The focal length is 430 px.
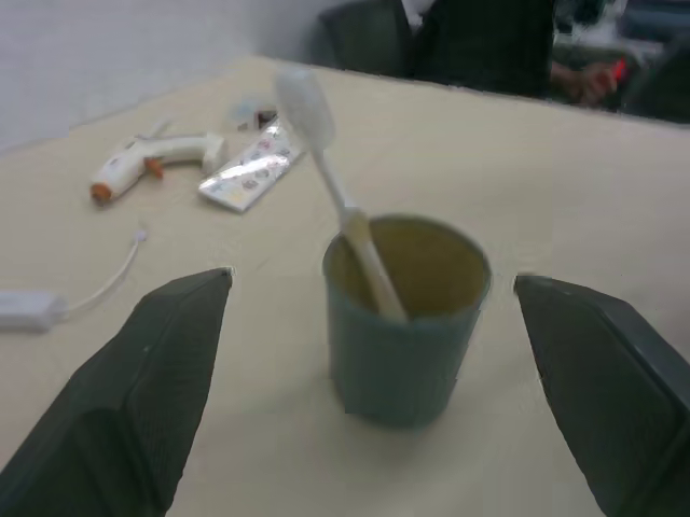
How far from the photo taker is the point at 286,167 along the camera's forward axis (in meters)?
0.476

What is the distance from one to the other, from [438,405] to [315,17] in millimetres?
829

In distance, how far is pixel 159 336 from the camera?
6.6 centimetres

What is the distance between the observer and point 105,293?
0.321 metres

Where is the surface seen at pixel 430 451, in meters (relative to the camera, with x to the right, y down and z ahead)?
(0.046, 0.103, 0.227)

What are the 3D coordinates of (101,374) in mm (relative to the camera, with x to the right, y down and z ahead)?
(-35, 17, 61)

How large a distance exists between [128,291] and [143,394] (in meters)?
0.295

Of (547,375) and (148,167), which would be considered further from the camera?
(148,167)

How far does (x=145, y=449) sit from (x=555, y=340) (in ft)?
0.245

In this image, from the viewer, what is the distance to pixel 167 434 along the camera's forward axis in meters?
0.067

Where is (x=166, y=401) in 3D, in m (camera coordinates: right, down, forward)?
(-0.028, 0.022, 0.066)

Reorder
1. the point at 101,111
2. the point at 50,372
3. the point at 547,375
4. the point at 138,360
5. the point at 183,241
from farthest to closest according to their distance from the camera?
the point at 101,111
the point at 183,241
the point at 50,372
the point at 547,375
the point at 138,360

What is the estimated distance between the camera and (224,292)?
0.320 feet

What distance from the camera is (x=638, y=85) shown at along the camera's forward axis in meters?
0.891

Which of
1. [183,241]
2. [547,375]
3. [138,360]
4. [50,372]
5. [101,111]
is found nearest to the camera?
[138,360]

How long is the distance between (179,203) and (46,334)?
0.183m

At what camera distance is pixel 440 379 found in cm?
21.7

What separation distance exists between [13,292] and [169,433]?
12.58 inches

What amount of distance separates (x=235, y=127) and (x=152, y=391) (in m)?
0.594

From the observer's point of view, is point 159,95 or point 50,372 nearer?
point 50,372

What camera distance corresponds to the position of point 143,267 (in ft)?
1.140

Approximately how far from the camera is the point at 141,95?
0.581 m
